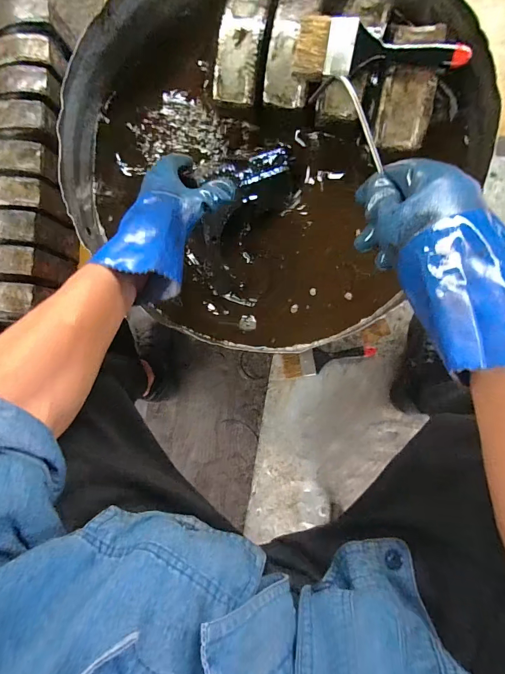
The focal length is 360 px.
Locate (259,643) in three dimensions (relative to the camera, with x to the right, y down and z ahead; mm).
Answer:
(4, 177, 209)

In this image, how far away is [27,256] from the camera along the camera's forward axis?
79.0 cm

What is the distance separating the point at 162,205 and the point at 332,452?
659 millimetres

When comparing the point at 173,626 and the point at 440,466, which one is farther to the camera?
the point at 440,466

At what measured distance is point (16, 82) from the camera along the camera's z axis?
0.800 meters

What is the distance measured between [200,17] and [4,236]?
0.582m

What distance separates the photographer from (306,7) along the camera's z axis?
1.589 ft

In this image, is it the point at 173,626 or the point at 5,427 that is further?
the point at 5,427

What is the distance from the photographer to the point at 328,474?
2.735 ft

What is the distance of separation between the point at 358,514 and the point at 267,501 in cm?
43.2

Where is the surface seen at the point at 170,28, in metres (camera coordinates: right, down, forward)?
(-0.137, -0.514, 0.603)

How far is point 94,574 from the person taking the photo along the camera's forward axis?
228 mm

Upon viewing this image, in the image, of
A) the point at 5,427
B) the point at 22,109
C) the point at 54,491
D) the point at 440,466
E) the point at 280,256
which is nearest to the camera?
the point at 5,427

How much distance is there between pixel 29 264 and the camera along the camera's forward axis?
0.794 m

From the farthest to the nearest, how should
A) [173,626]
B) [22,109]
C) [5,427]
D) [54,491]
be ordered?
[22,109] > [54,491] > [5,427] > [173,626]

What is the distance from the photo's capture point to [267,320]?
0.548m

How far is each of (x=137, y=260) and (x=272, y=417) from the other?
0.573 metres

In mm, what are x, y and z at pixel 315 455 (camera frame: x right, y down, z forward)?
(146, 276, 841)

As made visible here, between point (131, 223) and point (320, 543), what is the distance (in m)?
0.455

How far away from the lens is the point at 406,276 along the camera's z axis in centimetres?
26.9

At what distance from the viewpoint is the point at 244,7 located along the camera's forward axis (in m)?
0.492

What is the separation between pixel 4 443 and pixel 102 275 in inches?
6.84

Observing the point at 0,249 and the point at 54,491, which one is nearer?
the point at 54,491
